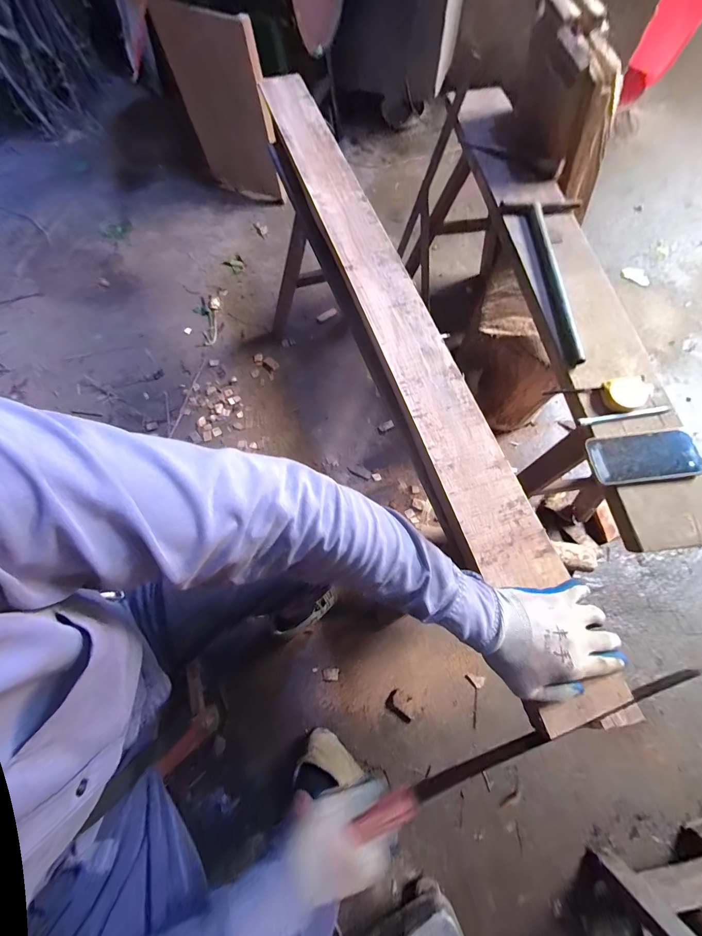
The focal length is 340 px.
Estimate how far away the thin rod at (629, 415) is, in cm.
54.5
